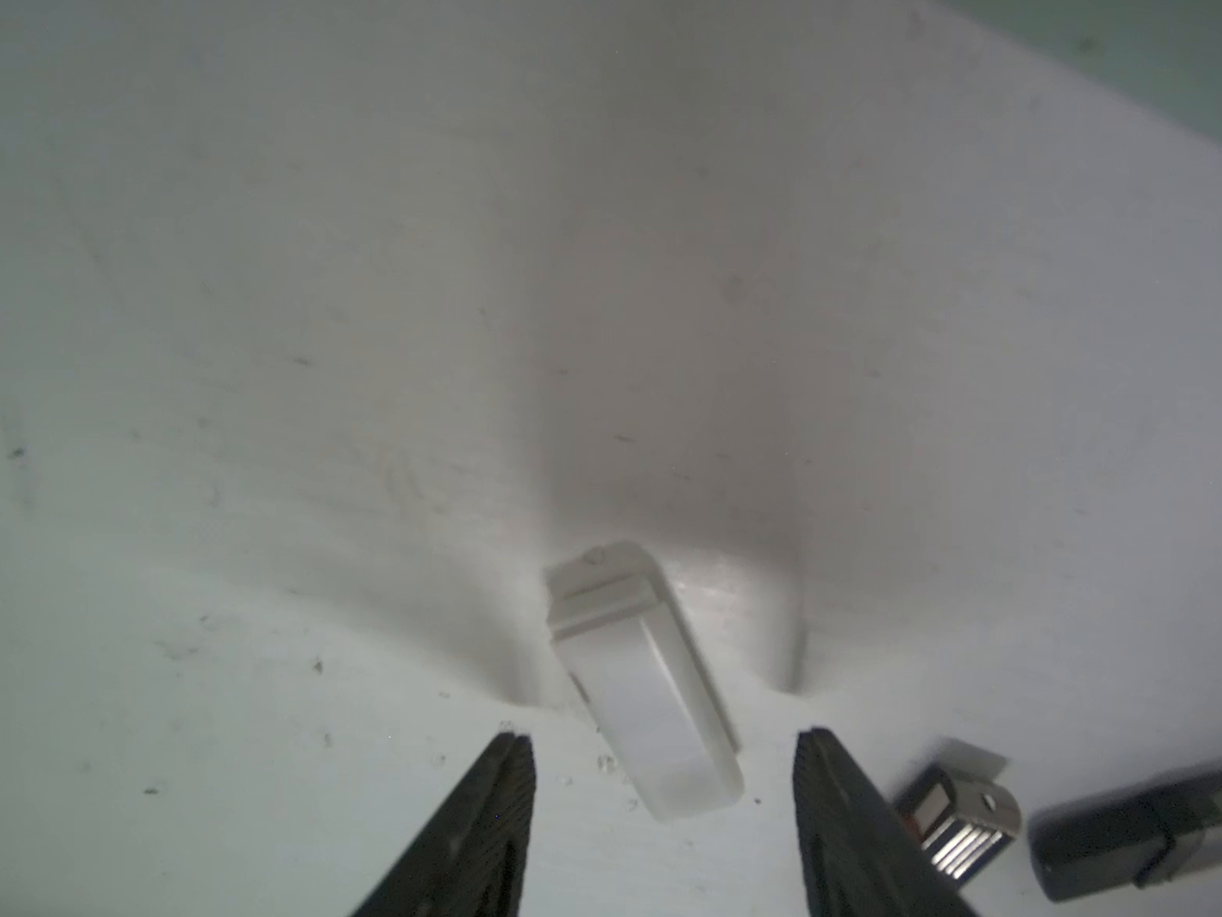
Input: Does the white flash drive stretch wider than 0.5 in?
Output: Yes
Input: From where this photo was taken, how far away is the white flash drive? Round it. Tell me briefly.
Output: In camera coordinates, the white flash drive has a depth of 4 in.
